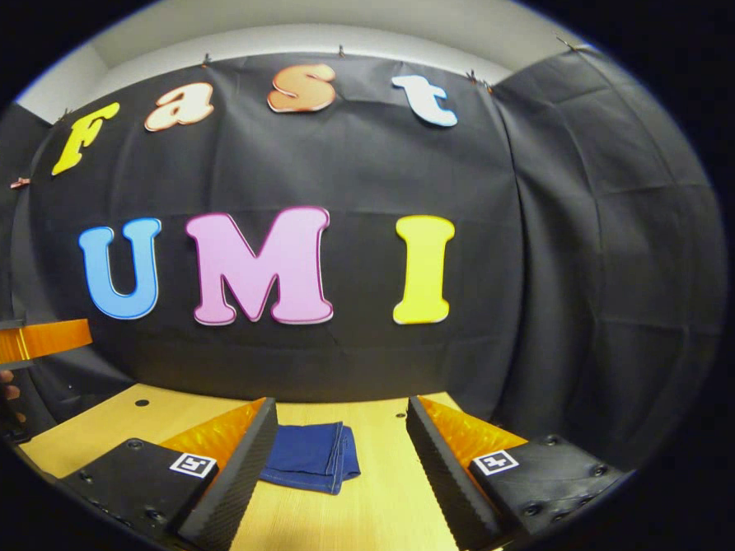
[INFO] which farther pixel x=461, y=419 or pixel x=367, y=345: pixel x=367, y=345
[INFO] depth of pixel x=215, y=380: 25 inches
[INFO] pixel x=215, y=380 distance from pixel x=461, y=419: 30 inches
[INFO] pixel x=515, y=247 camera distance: 29 inches
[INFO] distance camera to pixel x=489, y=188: 28 inches
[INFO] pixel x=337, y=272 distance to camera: 25 inches
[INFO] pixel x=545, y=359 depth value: 26 inches
